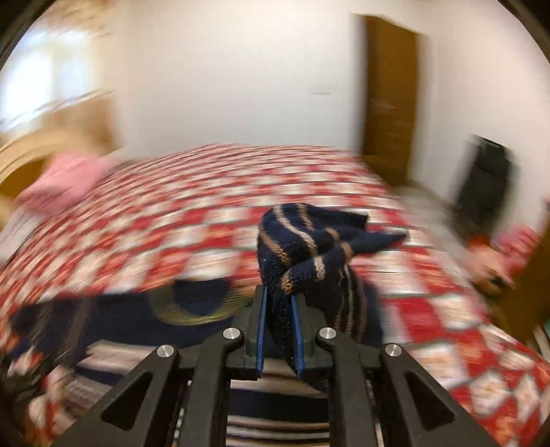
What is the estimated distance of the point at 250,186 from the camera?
2.497 ft

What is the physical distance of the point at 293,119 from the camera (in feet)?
6.608

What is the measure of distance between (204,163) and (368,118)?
185.0 centimetres

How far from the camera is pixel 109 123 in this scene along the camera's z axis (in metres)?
1.384

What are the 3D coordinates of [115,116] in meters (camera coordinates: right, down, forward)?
(-1.505, -1.045, 1.444)

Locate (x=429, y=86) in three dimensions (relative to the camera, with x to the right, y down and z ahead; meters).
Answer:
(1.859, -1.694, 1.711)

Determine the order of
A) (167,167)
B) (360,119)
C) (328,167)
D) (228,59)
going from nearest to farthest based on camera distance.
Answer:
(328,167)
(167,167)
(228,59)
(360,119)

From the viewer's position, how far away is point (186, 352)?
65mm

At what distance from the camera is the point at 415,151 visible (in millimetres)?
2086

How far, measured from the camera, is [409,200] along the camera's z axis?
80.03 inches

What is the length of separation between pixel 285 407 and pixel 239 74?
229.3 centimetres

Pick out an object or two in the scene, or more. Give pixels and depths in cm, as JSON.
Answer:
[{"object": "bedspread", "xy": [211, 218], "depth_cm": 57.9}]

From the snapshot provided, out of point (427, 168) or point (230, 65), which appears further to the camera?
point (427, 168)

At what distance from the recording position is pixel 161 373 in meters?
0.050

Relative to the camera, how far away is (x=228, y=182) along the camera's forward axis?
0.813m

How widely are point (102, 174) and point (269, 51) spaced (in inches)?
71.50

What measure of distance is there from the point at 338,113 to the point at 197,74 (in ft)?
4.921

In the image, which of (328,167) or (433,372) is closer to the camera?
(433,372)
